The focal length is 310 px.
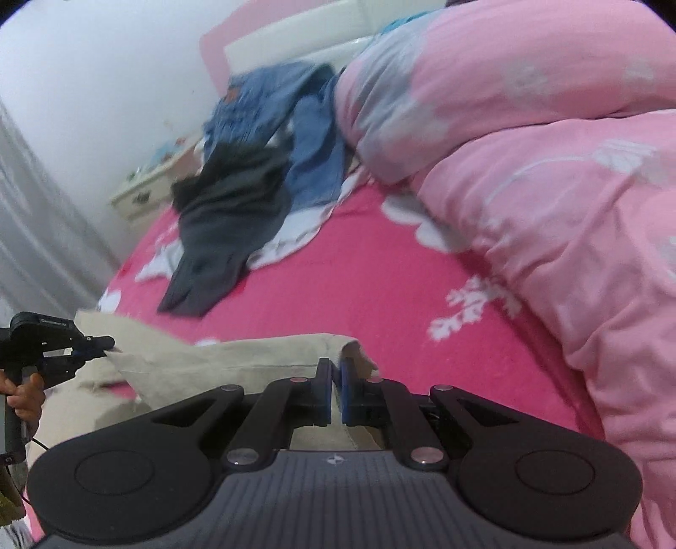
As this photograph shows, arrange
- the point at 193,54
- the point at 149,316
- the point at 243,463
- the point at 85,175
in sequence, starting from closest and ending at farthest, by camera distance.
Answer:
1. the point at 243,463
2. the point at 149,316
3. the point at 193,54
4. the point at 85,175

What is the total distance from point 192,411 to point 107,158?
193.5 cm

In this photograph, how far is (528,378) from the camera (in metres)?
0.25

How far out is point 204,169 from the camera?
20.98 inches

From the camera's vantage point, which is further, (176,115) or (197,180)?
(176,115)

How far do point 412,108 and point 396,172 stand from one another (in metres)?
0.10

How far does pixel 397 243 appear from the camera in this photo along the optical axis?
0.43m

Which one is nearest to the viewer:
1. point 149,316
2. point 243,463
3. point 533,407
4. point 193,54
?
point 243,463

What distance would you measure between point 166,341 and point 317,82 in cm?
58.4

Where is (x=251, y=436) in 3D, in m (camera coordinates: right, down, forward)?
(-0.020, 0.032, 0.062)

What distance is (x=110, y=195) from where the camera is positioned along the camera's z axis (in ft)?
4.33

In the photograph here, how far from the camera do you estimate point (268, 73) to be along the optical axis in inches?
22.43

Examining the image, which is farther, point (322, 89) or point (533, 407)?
point (322, 89)

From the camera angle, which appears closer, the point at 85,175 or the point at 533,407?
the point at 533,407

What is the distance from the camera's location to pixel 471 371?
27.7 centimetres

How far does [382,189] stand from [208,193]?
12.55 inches

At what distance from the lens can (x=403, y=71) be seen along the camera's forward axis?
0.28 m

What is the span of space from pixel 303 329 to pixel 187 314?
0.23m

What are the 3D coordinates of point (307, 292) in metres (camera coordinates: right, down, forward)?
(-0.044, 0.001, 0.420)

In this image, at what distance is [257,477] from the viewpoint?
0.05 meters

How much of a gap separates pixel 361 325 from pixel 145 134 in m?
1.66

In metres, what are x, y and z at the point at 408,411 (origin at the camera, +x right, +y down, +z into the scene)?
(0.018, 0.031, 0.075)

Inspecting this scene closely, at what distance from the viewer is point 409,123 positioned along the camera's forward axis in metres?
0.29
